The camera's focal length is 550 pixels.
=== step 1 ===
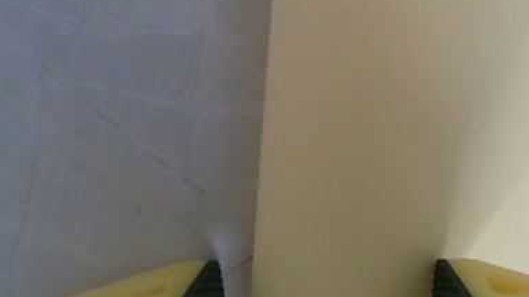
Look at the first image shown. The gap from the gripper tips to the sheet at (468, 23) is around 2 in.
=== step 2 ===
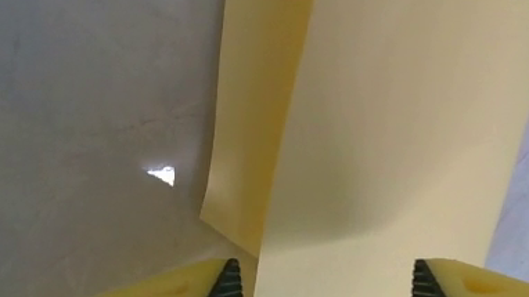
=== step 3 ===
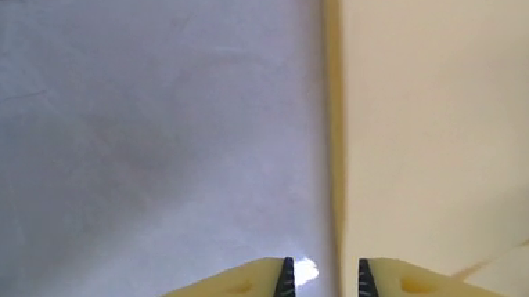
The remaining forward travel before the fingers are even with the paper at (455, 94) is 3 in.
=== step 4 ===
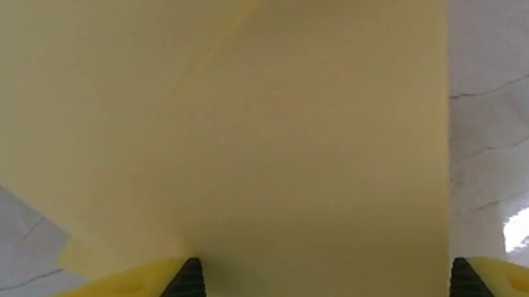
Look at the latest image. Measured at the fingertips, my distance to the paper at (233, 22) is 2 in.
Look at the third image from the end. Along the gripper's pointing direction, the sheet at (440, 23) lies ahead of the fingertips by 1 in.
